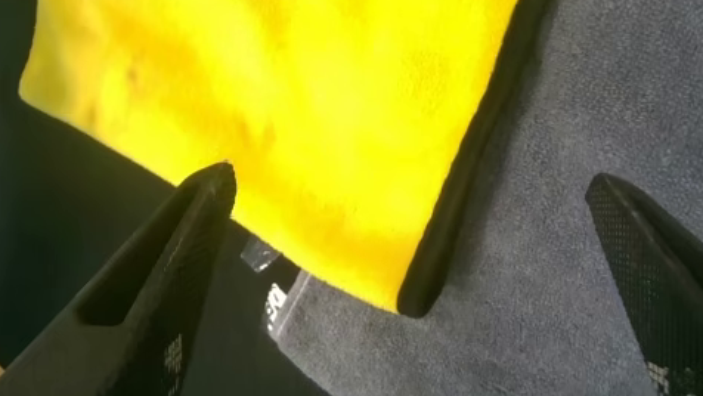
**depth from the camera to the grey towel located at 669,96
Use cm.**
Approximately 15.6 cm.

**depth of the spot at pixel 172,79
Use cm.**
Approximately 24.5 cm.

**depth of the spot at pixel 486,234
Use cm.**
Approximately 18.6 cm.

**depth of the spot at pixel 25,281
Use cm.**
Approximately 34.8 cm.

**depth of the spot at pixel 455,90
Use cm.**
Approximately 17.7 cm.

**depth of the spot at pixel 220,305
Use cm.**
Approximately 26.3 cm.

